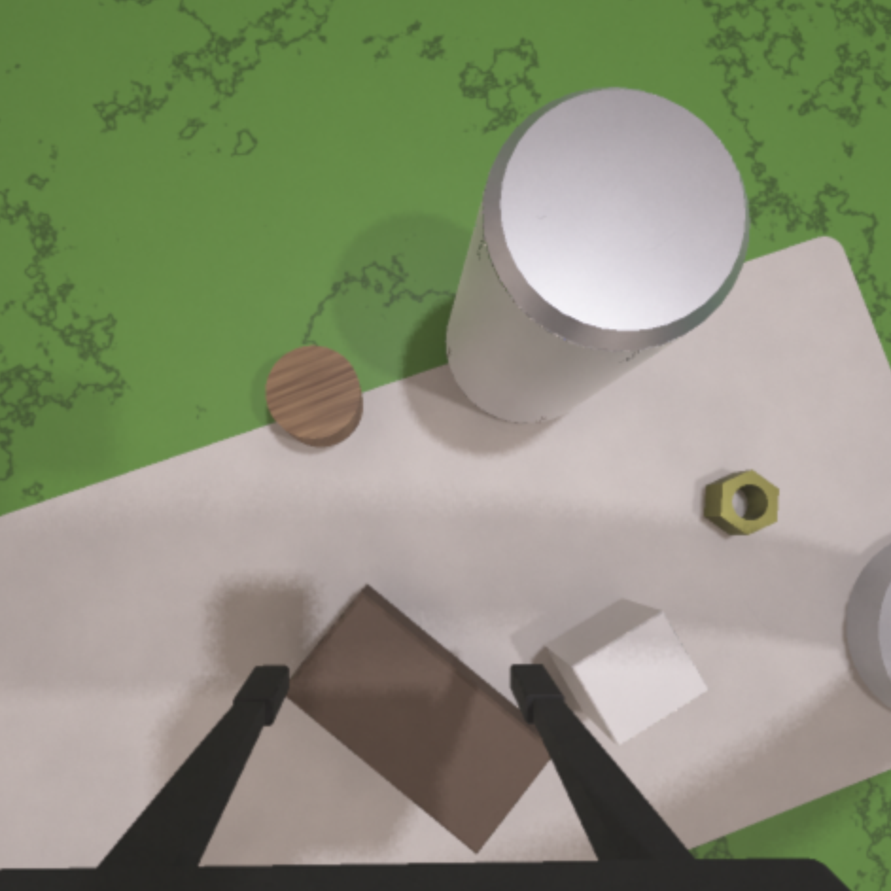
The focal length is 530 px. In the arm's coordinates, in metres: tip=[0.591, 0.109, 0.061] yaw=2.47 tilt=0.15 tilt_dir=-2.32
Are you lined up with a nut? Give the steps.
Nut: at (755, 502)
Where the gripper would land: (398, 643)
Offset right in the image ≈ 0.164 m
Offset up in the image ≈ 0.057 m
Image right, in the arm's axes = (cos(yaw), sin(yaw)) = (cos(2.47), sin(2.47)) = (-0.783, 0.622)
Image up, in the arm's axes = (-sin(yaw), cos(yaw)) = (-0.622, -0.783)
Move = offset right × image right + offset up × image up = 0.164 × (-0.783, 0.622) + 0.057 × (-0.622, -0.783) = (-0.164, 0.057) m
Goal = tip + move = (0.591, 0.109) + (-0.164, 0.057) = (0.427, 0.166) m
Length of the move = √((-0.164)² + 0.057²) = 0.174 m
Lined up (within 0.02 m)? 0.174 ≥ 0.02, so no
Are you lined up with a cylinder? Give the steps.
Cylinder: at (314, 396)
Where the gripper would land: (398, 643)
Offset right in the image ≈ -0.035 m
Offset up in the image ≈ 0.099 m
Image right, in the arm's axes = (cos(yaw), sin(yaw)) = (cos(2.47), sin(2.47)) = (-0.783, 0.622)
Image up, in the arm's axes = (-sin(yaw), cos(yaw)) = (-0.622, -0.783)
Move = offset right × image right + offset up × image up = -0.035 × (-0.783, 0.622) + 0.099 × (-0.622, -0.783) = (-0.034, -0.099) m
Goal = tip + move = (0.591, 0.109) + (-0.034, -0.099) = (0.557, 0.010) m
Length of the move = √((-0.034)² + (-0.099)²) = 0.105 m
Lined up (within 0.02 m)? 0.105 ≥ 0.02, so no
